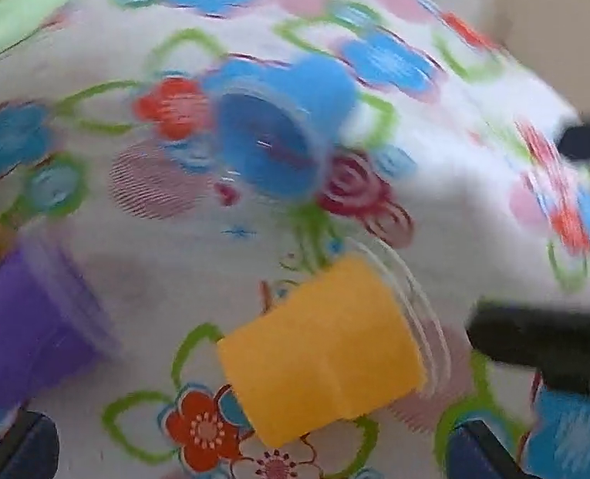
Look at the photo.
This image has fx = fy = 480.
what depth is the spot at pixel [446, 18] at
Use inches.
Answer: 15.9 in
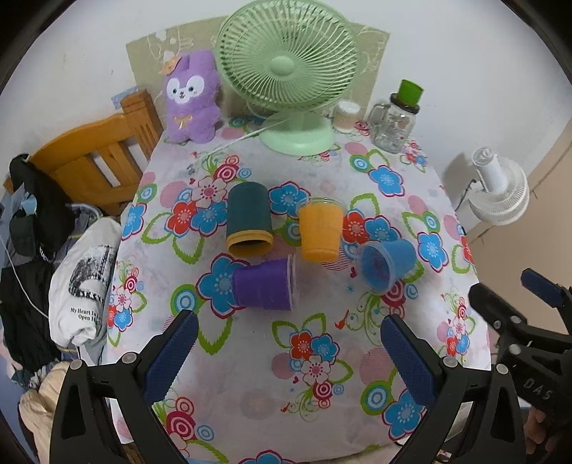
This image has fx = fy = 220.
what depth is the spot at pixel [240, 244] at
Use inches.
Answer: 13.0 in
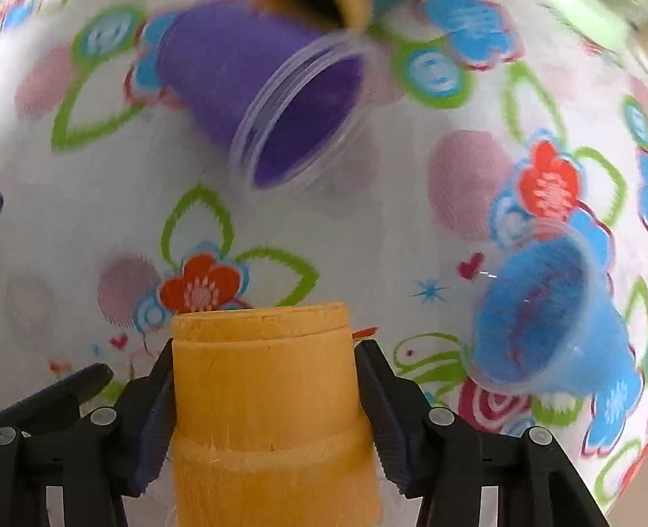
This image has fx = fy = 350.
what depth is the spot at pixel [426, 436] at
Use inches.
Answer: 2.9 in
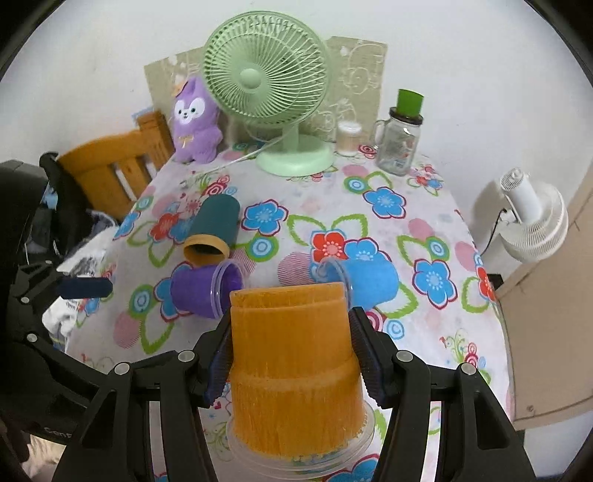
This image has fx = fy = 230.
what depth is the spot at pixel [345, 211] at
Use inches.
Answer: 15.0 in
